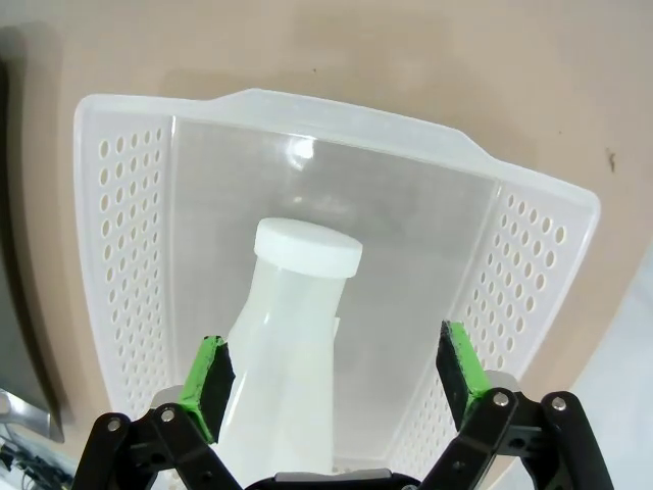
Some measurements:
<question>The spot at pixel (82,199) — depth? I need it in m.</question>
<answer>It's roughly 0.127 meters from the lens.</answer>
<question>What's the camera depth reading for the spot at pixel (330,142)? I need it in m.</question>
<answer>Approximately 0.192 meters.</answer>
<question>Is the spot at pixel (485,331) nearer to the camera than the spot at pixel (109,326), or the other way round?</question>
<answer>The spot at pixel (109,326).</answer>
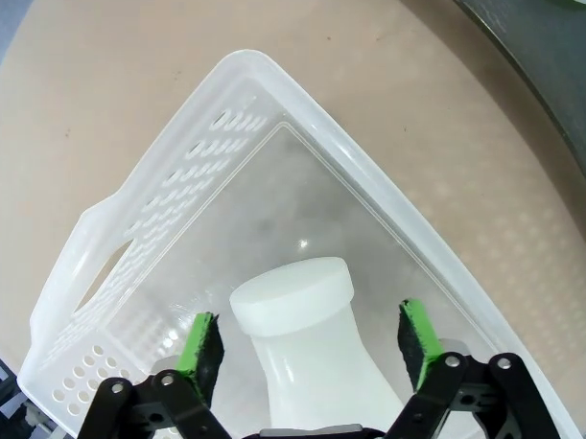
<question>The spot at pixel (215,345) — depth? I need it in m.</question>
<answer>It's roughly 0.133 meters from the lens.</answer>
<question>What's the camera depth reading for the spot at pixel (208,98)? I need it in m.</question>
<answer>Approximately 0.081 meters.</answer>
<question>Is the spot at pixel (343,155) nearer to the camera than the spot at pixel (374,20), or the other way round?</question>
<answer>The spot at pixel (343,155).</answer>
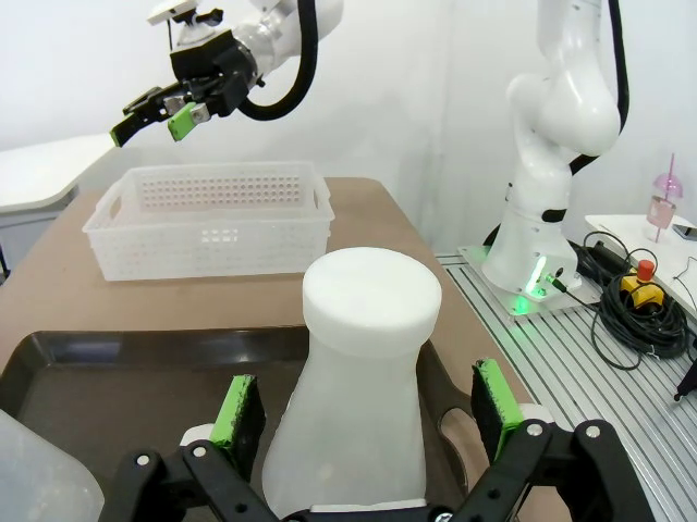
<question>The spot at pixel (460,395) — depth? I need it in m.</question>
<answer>It's roughly 0.280 meters from the lens.</answer>
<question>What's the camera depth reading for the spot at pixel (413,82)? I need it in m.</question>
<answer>Approximately 1.197 meters.</answer>
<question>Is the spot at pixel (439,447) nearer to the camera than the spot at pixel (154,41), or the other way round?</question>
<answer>The spot at pixel (439,447).</answer>
